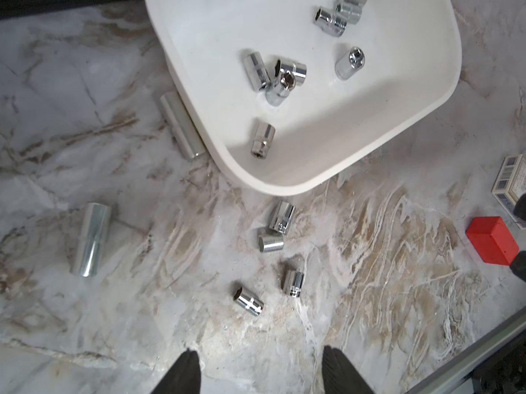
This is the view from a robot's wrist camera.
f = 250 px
Question: If you ran np.flipud on the photo, which side would the storage box at column 518, row 181 appear on, right or left?
Answer: right

Question: During a right-to-left gripper sweep in the camera's view, is the short socket at column 351, row 62 reached before or after the gripper's present spot?
Answer: before

